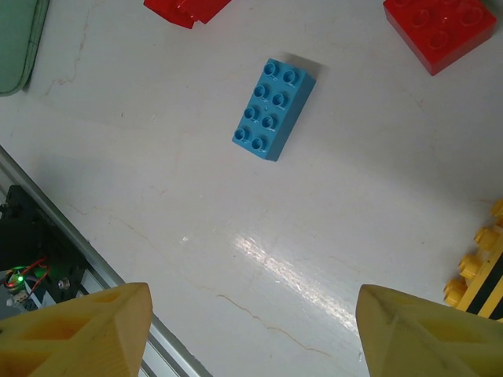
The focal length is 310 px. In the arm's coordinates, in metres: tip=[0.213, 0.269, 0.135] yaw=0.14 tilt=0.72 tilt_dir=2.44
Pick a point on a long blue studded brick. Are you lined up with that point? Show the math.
Long blue studded brick: at (281, 92)
Spot straight below the gripper: (349, 249)
Gap right in the picture ≈ -0.038 m
Gap up in the picture ≈ 0.104 m
Picture right, in the arm's axes = (cos(yaw), sin(yaw)) = (cos(0.14), sin(0.14)) = (0.990, 0.140)
Picture up, in the arm's axes = (-sin(yaw), cos(yaw)) = (-0.140, 0.990)
Move = gap right · picture right + gap up · picture up = -0.038 · (0.990, 0.140) + 0.104 · (-0.140, 0.990) = (-0.052, 0.098) m
Goal = tip + move = (0.213, 0.269) + (-0.052, 0.098) = (0.161, 0.367) m
Length of the move = √((-0.052)² + 0.098²) = 0.111 m
Lined up (within 0.02 m)? 0.111 ≥ 0.02, so no
